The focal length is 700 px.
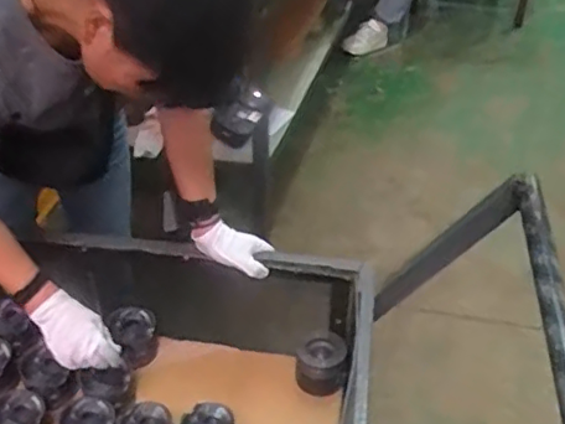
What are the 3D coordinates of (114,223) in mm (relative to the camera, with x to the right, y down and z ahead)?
(-356, 25, 1464)

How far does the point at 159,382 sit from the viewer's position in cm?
123.0

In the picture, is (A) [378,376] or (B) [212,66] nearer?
(B) [212,66]

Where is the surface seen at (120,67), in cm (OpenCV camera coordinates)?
(-18.3, -16.3, 78.0)

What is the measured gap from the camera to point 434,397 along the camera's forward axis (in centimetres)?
177.3

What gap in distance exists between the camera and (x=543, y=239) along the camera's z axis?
2.850ft

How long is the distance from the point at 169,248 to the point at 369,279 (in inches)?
13.23

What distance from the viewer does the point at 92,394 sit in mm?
1151

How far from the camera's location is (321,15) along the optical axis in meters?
2.145

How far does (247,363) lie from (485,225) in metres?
0.486

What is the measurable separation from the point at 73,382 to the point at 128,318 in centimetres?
14.8

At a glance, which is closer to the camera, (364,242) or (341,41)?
(364,242)

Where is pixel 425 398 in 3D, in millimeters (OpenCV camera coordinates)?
(356, 465, 1758)

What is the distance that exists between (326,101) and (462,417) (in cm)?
126.7

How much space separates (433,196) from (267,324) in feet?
3.970

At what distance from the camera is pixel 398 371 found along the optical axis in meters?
1.824

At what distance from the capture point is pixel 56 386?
3.871 ft

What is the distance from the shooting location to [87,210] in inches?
54.98

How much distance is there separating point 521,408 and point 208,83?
4.367 feet

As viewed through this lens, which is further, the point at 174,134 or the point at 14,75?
the point at 174,134

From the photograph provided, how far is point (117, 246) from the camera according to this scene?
1.230m

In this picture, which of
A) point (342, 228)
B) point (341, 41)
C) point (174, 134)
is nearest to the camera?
point (174, 134)

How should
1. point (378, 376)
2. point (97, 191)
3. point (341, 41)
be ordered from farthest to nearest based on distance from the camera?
point (341, 41)
point (378, 376)
point (97, 191)
